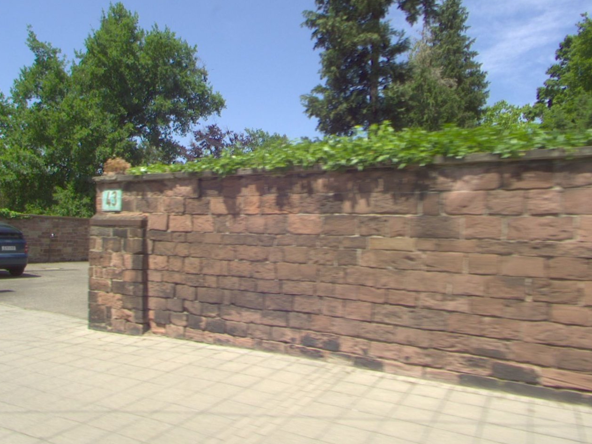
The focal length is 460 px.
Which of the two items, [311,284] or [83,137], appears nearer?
[311,284]

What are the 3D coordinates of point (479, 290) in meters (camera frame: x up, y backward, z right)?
(-0.58, -4.19, 1.59)

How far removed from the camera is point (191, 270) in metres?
5.62

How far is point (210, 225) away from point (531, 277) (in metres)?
3.36

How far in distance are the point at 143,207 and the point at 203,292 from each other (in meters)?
1.43

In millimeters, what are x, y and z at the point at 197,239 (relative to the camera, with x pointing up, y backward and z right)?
(-206, -5583, -1220)

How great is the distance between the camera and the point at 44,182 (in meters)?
29.3

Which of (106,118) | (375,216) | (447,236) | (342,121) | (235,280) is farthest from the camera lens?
(106,118)

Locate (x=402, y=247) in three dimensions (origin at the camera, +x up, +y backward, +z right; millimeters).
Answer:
(-232, -4502, 1010)

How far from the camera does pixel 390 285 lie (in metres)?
4.51

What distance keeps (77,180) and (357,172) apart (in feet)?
91.4

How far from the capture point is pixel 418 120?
2008 centimetres

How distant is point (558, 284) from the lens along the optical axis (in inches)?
155

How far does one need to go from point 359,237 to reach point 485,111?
22.7 metres

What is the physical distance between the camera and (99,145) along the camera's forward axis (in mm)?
28947

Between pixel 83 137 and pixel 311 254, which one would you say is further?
pixel 83 137

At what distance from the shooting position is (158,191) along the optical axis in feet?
19.3

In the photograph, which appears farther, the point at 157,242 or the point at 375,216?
the point at 157,242

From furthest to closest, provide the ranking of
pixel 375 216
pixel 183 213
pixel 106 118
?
1. pixel 106 118
2. pixel 183 213
3. pixel 375 216

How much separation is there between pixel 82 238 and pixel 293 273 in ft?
58.2

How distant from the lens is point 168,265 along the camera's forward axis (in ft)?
19.0

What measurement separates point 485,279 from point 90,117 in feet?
92.9

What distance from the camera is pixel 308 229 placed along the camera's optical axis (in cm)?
495
